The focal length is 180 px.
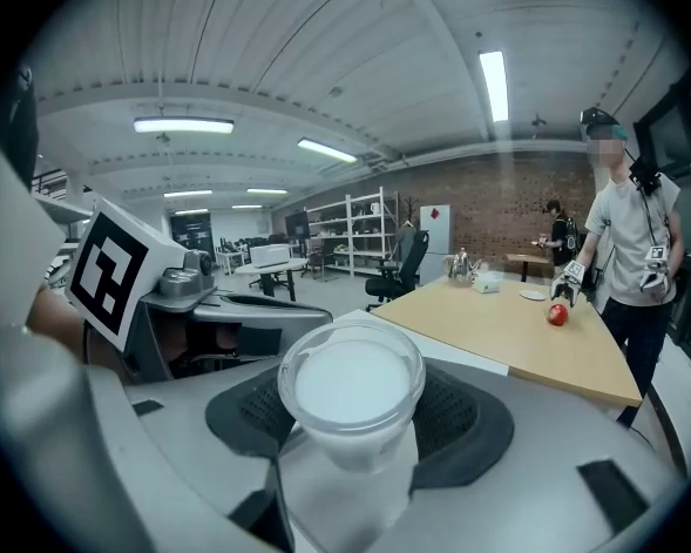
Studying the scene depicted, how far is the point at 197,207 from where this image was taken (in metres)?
4.93

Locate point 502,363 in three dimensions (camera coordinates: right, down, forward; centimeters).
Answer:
(41.7, 23.8, 35.1)

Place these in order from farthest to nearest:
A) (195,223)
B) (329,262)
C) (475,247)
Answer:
(195,223)
(329,262)
(475,247)

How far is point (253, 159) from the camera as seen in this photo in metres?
3.12

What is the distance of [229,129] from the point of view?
1533 millimetres

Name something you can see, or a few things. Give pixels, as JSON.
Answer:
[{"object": "cup", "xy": [350, 385]}]

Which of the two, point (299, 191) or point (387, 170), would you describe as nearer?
point (387, 170)

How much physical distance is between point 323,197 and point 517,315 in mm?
5841

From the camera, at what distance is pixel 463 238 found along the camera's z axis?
9.470 ft

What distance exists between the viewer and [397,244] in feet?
11.93

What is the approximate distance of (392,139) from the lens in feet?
8.90

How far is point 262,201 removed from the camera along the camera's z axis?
5625mm

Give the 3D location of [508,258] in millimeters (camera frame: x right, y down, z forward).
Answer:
(2375, -244, 2011)

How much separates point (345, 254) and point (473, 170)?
3385mm

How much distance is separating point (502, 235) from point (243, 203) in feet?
23.48

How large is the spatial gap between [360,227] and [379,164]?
1514 mm

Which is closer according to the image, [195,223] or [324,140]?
[324,140]

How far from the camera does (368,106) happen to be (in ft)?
5.95
